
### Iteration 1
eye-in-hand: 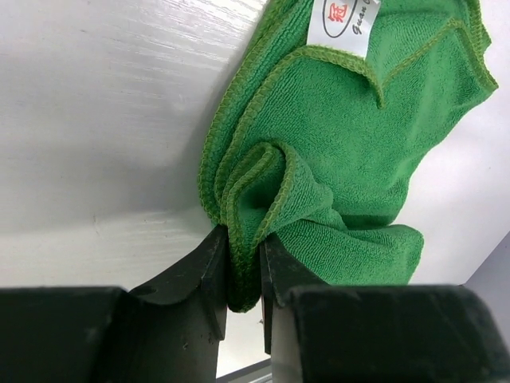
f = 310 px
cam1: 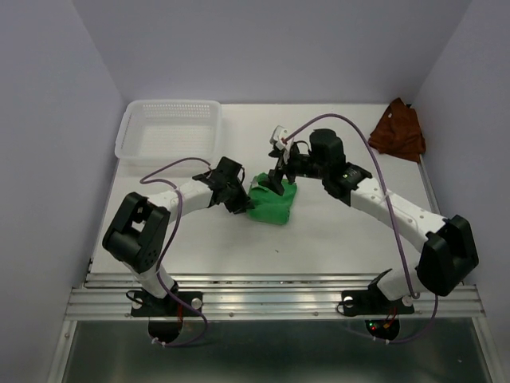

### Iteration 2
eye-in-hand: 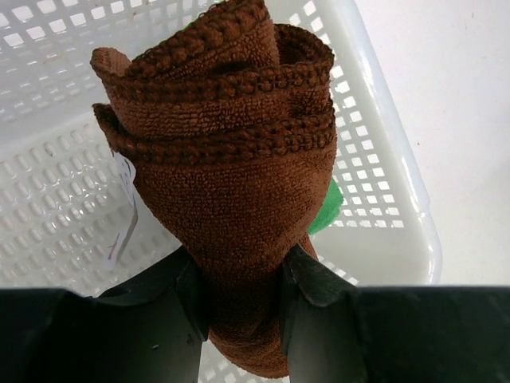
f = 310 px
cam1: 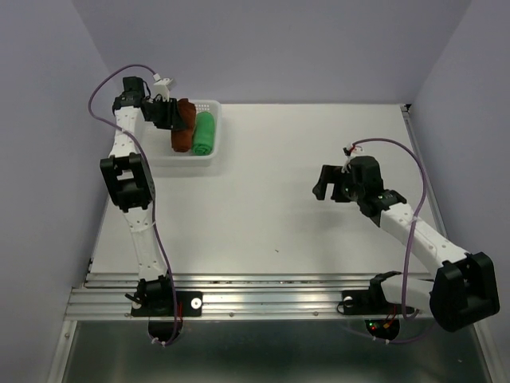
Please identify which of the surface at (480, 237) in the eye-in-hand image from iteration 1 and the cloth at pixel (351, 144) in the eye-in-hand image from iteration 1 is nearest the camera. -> The cloth at pixel (351, 144) in the eye-in-hand image from iteration 1 is closest.
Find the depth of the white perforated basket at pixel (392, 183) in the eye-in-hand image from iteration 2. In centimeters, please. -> Its depth is about 21.1 cm.
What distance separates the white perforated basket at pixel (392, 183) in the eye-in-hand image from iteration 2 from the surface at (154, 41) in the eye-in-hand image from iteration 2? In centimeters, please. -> About 18.4 cm.
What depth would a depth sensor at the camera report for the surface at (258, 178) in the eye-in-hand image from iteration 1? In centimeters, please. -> Somewhere near 13.1 cm.
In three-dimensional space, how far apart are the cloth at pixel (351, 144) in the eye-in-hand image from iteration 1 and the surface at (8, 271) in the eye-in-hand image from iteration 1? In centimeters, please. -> About 16.9 cm.
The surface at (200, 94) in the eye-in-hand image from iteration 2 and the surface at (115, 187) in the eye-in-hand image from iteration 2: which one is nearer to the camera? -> The surface at (200, 94) in the eye-in-hand image from iteration 2 is closer.
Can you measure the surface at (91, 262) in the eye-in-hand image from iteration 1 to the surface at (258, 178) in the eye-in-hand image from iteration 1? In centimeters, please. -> approx 9.0 cm
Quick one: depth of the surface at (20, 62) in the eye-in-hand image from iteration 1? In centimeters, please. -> Depth: 9.4 cm.
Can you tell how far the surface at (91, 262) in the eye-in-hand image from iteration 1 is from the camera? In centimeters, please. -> About 14.7 cm.
